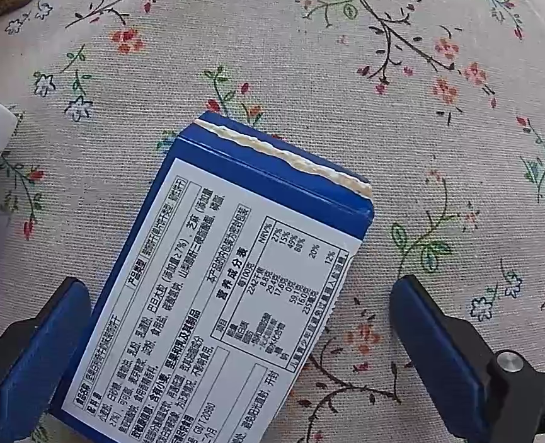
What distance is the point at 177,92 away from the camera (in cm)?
12.2

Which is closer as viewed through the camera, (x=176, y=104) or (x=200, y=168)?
(x=200, y=168)

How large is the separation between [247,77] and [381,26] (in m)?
0.06

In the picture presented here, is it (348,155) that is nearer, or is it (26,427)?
(26,427)

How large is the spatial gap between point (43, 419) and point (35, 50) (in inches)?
5.46

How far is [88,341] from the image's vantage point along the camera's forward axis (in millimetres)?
91

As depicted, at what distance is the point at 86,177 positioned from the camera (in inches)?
4.54

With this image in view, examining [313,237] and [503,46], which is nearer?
[313,237]

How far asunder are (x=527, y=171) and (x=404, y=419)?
98 millimetres

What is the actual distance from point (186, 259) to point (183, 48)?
7.7cm

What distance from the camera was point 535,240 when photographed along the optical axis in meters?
0.12

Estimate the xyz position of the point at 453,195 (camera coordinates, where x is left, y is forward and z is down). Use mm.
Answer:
(-61, 121, -7)

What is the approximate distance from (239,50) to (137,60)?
0.04 metres

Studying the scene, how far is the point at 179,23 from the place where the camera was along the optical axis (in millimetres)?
126

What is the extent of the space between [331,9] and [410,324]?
0.11 m

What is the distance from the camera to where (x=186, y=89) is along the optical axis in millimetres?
122

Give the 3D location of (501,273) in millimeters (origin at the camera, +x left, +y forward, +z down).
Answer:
(-79, 117, 20)

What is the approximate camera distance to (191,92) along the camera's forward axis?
122 millimetres

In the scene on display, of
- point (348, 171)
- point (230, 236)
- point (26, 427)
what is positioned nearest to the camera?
point (26, 427)

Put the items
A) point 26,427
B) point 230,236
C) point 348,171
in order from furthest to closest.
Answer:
point 348,171 → point 230,236 → point 26,427

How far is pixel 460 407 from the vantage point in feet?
0.23

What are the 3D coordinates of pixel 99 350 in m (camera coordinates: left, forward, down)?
(0.044, 0.091, 0.035)

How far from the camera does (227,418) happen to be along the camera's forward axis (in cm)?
9.0
